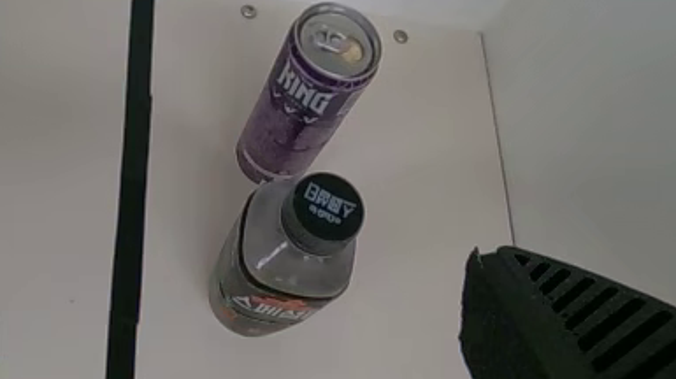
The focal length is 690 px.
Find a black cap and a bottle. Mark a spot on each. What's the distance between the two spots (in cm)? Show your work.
Black cap: pixel (323, 209), depth ≈ 34.6 cm
Bottle: pixel (285, 262), depth ≈ 36.6 cm
Gap across the image ≈ 3.3 cm
Depth gap = 36.6 − 34.6 = 2.0 cm
Distance = √(gap across the image² + depth gap²) = √(3.3² + 2.0²) = 3.9 cm
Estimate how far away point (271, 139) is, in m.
0.473
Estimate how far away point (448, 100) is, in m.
0.609
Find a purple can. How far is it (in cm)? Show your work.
Location: (329, 60)
Edges: (268, 79), (345, 114)
Apparent size = √((345 − 268)² + (114 − 79)²) = 85 px
True size ≈ 5.3 cm
Distance = focal length × true size ÷ apparent size = 690 × 5.3 ÷ 85 = 43.0 cm
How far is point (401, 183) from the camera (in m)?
0.564
